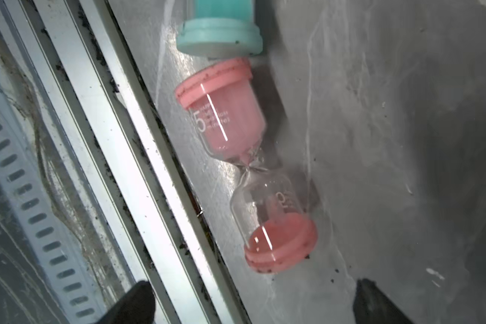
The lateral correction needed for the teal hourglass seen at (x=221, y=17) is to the left.
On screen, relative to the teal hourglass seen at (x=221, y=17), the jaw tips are lower.
